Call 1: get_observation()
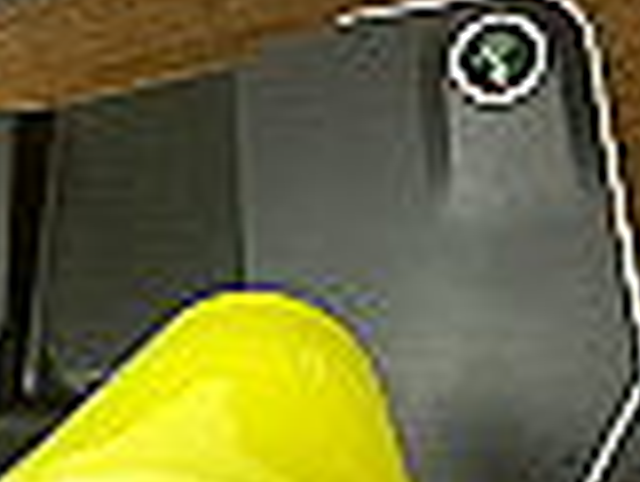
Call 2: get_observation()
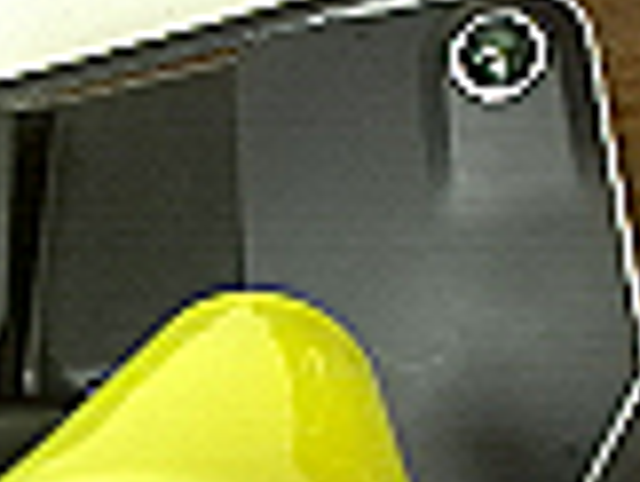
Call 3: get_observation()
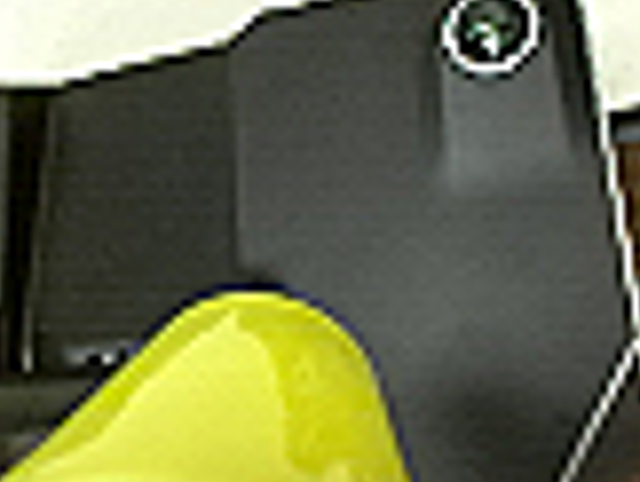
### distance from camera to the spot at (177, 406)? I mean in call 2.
108 millimeters.

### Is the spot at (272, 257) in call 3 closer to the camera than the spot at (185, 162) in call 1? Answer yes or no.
Yes.

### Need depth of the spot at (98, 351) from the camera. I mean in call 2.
517 millimeters.

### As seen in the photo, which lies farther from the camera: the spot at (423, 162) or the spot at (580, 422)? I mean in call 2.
The spot at (423, 162).

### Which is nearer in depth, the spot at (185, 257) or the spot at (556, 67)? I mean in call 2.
The spot at (556, 67).

